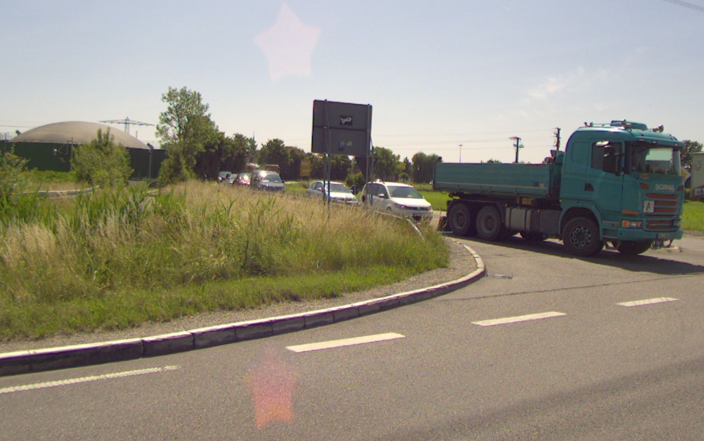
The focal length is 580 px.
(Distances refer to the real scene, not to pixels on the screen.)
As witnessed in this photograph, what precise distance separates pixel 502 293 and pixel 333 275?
2770 mm

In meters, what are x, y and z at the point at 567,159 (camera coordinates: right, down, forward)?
(5.88, -1.61, 16.59)

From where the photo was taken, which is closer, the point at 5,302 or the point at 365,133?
the point at 5,302

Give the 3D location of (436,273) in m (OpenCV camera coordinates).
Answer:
(1.53, 0.93, 10.94)

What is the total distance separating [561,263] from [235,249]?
26.3ft

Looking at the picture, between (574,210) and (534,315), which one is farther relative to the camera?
(574,210)

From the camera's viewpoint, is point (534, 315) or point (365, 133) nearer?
point (534, 315)

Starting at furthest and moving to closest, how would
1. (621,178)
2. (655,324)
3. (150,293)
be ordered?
(621,178) > (655,324) > (150,293)

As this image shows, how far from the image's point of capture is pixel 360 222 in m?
13.5

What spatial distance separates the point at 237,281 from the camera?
7.68m

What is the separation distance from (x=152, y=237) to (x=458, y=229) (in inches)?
513

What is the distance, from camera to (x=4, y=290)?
22.9 feet

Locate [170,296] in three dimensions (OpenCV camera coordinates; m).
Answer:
(-2.15, 0.85, 6.76)

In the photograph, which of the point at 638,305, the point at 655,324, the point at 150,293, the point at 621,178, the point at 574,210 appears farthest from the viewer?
the point at 574,210

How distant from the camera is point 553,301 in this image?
29.7 ft

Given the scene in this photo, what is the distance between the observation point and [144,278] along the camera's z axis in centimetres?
800

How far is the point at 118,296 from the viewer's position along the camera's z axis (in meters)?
6.60

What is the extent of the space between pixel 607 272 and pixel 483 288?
410cm

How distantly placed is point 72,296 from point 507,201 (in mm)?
14715

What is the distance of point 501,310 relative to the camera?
8.25 meters

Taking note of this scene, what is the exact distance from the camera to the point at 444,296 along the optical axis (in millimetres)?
9213

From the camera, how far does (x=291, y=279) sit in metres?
8.29

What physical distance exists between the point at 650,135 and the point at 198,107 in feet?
179
